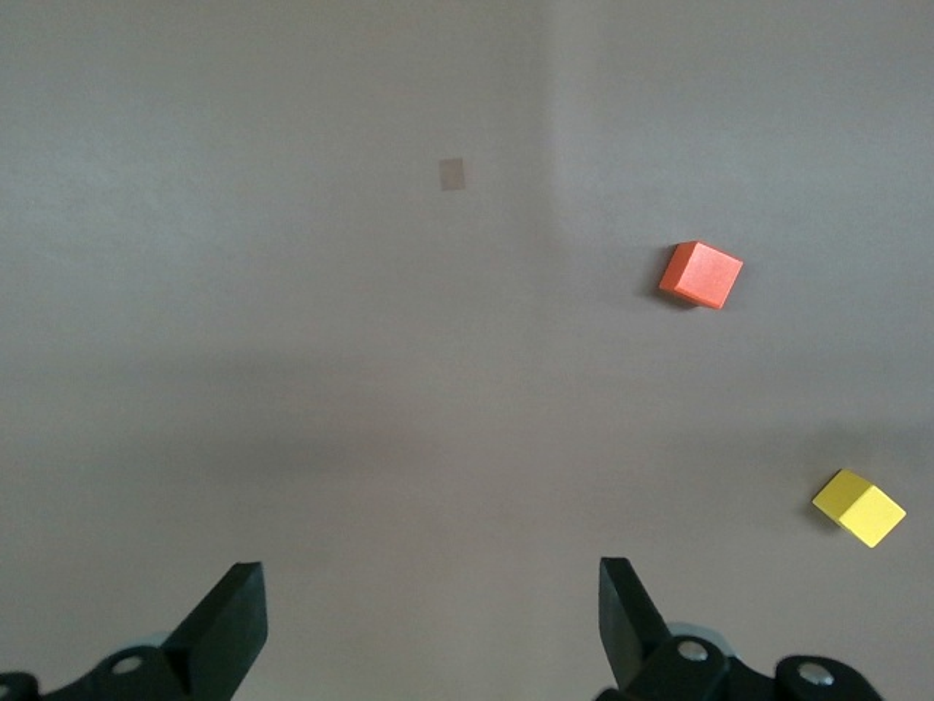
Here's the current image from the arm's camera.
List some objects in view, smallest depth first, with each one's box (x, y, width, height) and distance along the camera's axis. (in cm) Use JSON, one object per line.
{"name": "red cube", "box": [660, 241, 83, 69], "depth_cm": 52.1}
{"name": "yellow cube", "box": [813, 469, 93, 79], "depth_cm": 55.6}

